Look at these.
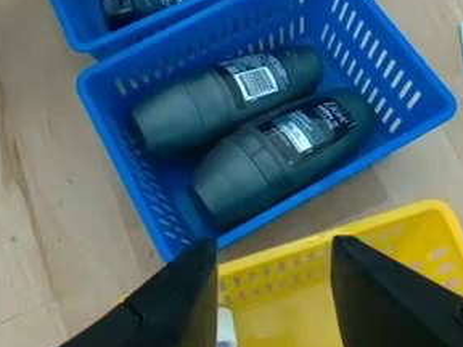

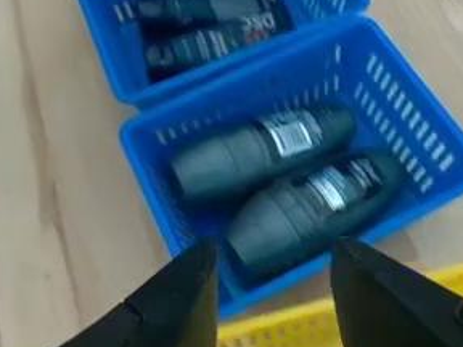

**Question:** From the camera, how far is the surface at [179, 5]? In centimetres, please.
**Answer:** 33.8 centimeters.

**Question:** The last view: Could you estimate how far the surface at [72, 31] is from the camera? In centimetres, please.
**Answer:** 37.3 centimeters.

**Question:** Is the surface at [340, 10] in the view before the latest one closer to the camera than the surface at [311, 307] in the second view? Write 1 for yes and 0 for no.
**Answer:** 0

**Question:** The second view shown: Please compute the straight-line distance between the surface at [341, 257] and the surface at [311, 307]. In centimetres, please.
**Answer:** 13.8 centimeters.

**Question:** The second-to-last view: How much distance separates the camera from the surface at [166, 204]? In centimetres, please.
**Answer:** 27.3 centimeters.

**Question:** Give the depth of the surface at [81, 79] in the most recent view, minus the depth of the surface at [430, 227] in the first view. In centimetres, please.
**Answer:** 12.2 centimeters.

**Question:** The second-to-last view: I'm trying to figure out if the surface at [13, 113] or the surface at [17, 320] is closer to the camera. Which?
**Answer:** The surface at [17, 320].

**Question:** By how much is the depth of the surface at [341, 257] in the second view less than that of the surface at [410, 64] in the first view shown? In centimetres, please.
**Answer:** 15.4 centimeters.

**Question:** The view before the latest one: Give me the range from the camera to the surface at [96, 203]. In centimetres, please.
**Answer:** 29.6 centimeters.

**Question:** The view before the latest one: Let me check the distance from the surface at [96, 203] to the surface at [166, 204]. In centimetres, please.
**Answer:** 4.9 centimeters.

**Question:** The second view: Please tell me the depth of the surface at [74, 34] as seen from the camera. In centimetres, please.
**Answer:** 37.2 centimeters.

